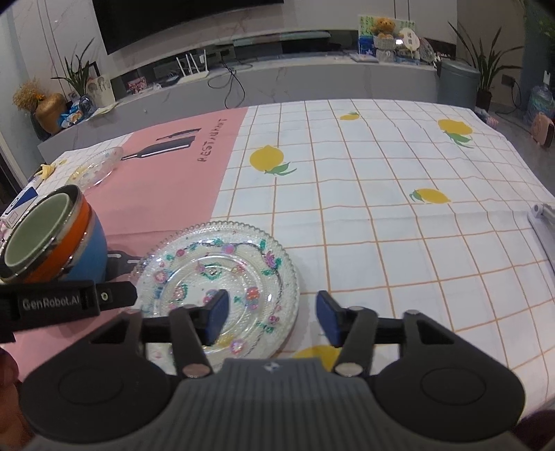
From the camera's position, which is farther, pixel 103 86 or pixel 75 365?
pixel 103 86

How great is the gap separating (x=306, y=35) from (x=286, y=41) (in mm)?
135

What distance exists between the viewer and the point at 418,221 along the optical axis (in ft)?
0.764

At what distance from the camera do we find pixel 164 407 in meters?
0.042

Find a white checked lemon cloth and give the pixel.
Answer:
(382,208)

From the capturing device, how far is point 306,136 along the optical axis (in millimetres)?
373

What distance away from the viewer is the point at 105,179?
0.394 m

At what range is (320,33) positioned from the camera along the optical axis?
1.239 m

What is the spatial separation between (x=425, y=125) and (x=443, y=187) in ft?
0.605

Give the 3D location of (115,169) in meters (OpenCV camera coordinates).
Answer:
(-0.298, -0.122, 0.415)

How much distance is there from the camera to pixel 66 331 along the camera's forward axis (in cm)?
19.5

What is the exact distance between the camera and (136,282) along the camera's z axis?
211mm

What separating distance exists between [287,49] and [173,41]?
74.7cm

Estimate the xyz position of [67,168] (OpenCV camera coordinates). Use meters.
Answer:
(-0.536, -0.170, 0.503)

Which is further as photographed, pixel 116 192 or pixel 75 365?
pixel 116 192

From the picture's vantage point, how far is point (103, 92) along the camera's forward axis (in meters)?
1.411

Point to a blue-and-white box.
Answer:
[21, 205]

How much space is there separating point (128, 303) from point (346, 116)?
0.433m

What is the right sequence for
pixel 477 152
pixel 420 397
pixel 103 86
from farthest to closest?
1. pixel 103 86
2. pixel 477 152
3. pixel 420 397
